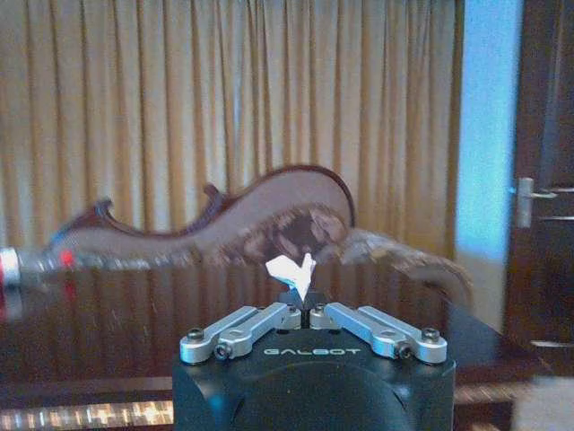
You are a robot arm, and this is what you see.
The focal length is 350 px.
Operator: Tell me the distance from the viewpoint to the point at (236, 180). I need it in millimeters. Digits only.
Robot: 2434
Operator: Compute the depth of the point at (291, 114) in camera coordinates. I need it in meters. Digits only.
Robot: 2.471
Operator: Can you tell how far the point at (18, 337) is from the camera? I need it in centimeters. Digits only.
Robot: 43.4
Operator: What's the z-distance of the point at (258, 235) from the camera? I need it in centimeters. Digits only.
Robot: 170.8
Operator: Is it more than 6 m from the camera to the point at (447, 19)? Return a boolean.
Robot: false
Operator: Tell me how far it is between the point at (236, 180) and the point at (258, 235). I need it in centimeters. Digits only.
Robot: 82.9
